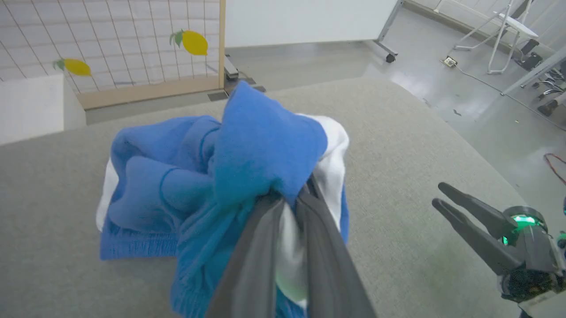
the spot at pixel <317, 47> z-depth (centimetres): 135.8
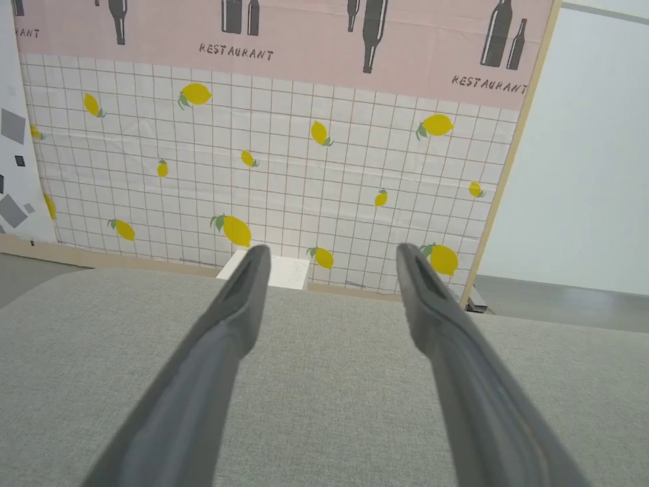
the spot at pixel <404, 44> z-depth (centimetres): 72.4
